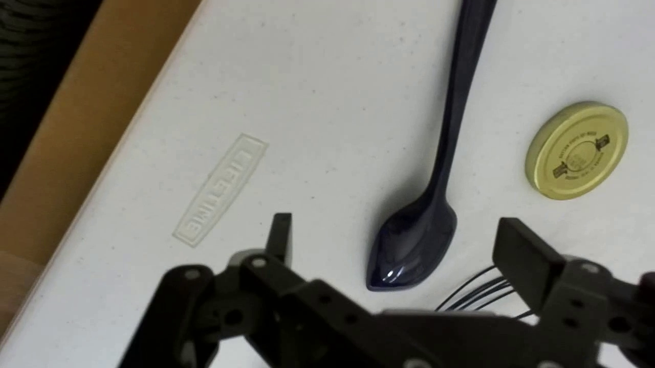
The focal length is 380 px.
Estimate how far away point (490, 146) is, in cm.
23.8
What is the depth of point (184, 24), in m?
0.205
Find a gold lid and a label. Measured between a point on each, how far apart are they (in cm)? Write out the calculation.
Gold lid: pixel (576, 150), depth ≈ 24.2 cm
Label: pixel (219, 192), depth ≈ 20.8 cm
Offset across the image ≈ 22.2 cm
Depth offset = 24.2 − 20.8 = 3.4 cm
Straight-line distance = √(offset across the image² + depth offset²) = √(22.2² + 3.4²) = 22.5 cm
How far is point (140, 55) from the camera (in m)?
0.208
